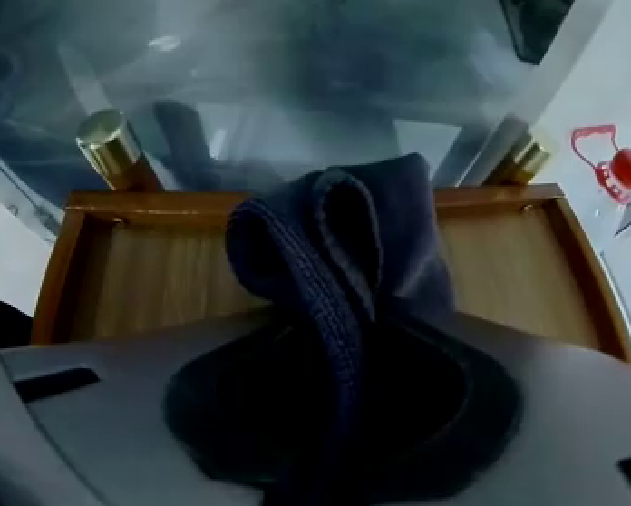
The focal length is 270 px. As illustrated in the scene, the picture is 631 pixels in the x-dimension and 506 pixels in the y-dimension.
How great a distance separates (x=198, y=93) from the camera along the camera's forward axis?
123 millimetres

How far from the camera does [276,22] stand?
0.089 m

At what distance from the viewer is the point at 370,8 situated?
0.081m

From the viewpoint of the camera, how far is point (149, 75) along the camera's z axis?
0.111 m

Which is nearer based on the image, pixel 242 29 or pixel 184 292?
pixel 242 29

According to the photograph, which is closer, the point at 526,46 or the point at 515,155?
the point at 526,46

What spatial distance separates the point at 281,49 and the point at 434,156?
4.87 inches

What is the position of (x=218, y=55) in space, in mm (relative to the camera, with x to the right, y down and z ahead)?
(-49, -88, 103)

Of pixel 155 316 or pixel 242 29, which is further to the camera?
pixel 155 316

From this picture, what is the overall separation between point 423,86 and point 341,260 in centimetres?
10.4

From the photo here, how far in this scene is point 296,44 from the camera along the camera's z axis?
0.098 metres

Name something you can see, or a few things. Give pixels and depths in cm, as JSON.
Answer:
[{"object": "bunched dark blue cloth", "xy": [332, 236], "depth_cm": 8.9}, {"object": "red-topped bottle", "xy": [604, 158], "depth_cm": 13.9}]

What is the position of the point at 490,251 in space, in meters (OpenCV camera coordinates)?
(0.099, 0.004, 0.140)

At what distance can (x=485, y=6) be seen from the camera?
0.238 ft

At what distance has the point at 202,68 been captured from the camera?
0.109 metres

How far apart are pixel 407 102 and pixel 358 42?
1.83 inches

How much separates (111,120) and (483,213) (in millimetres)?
203

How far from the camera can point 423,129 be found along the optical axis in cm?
14.5
